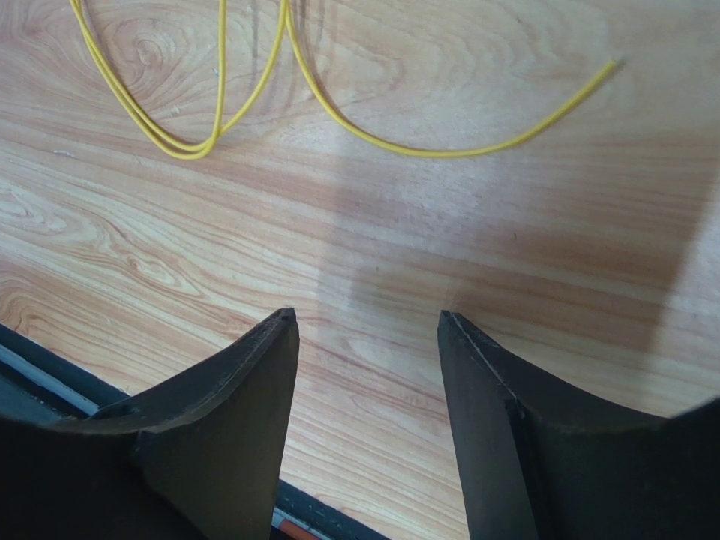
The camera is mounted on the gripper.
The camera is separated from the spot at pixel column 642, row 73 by 11cm.
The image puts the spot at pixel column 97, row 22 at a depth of 20cm.
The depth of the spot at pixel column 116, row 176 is 22cm.
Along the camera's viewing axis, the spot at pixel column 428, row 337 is 16cm out.
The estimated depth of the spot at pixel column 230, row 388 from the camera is 9cm.
